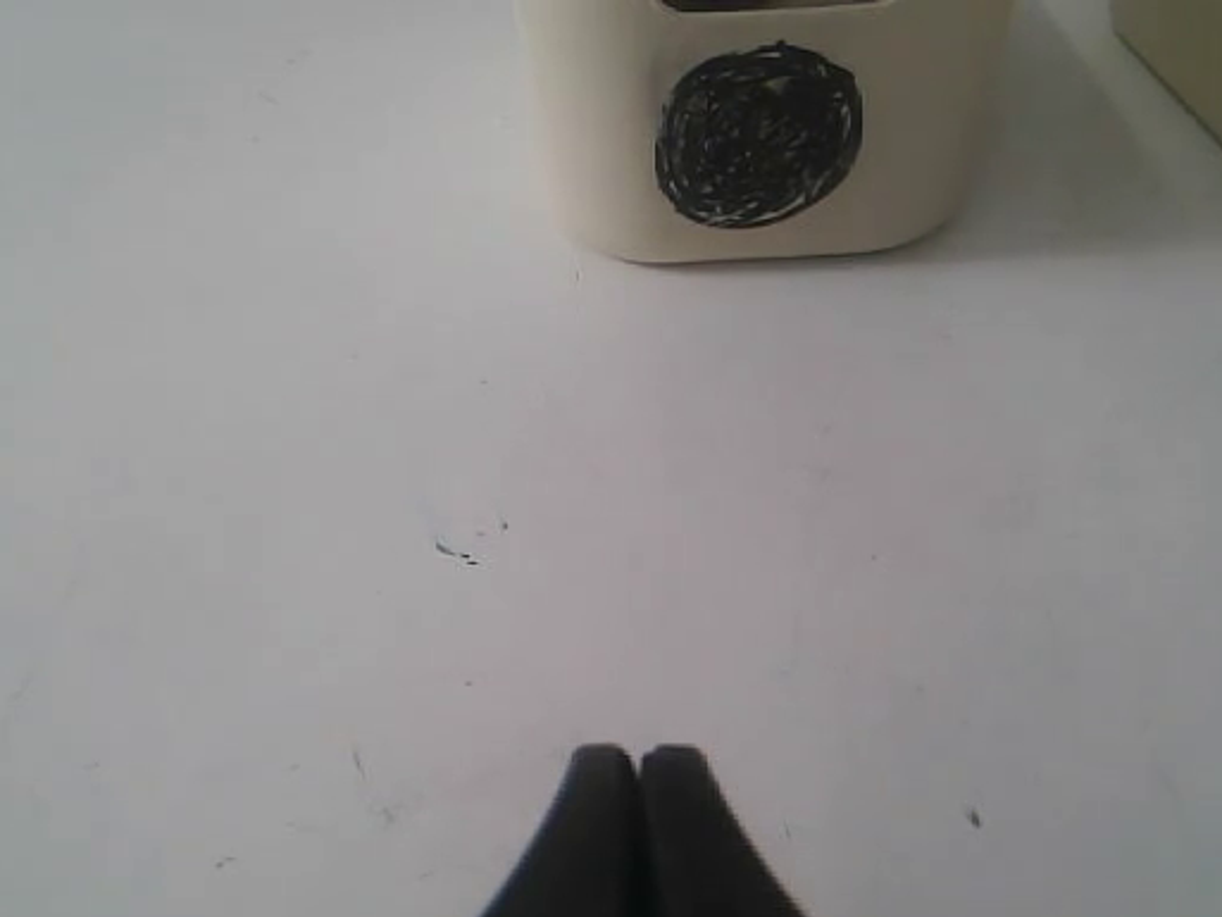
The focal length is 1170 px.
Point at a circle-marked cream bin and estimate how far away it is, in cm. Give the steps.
Location: (780, 129)
Edge pixels: (541, 131), (980, 131)
Apparent size = 980 - 541 = 439 px
Actual size: about 15.1 cm
Depth = focal length * actual size / apparent size = 1170 * 15.1 / 439 = 40.2 cm
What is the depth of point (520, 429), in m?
0.363
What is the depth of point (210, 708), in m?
0.287
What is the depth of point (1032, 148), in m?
0.483
